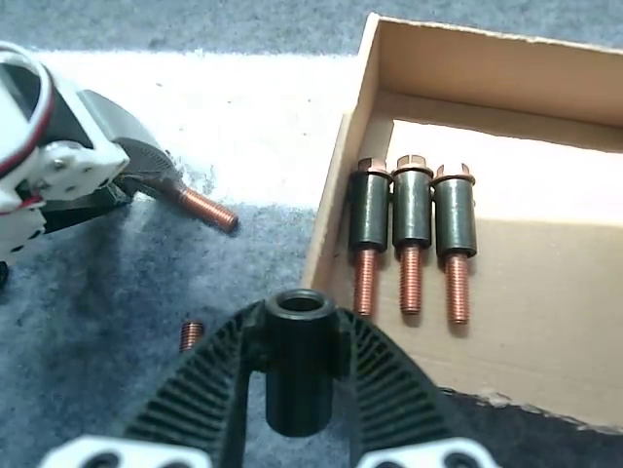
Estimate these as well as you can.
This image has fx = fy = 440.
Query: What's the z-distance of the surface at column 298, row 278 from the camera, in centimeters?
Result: approx. 21.0 cm
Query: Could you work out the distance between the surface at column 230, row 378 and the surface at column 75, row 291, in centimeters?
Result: approx. 15.3 cm
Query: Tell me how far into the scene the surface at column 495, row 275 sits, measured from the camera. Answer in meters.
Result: approx. 0.206 m
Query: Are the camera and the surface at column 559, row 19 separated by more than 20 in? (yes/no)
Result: no
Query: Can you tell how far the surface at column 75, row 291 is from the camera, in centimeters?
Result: approx. 21.1 cm
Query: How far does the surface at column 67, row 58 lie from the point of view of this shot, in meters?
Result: approx. 0.263 m
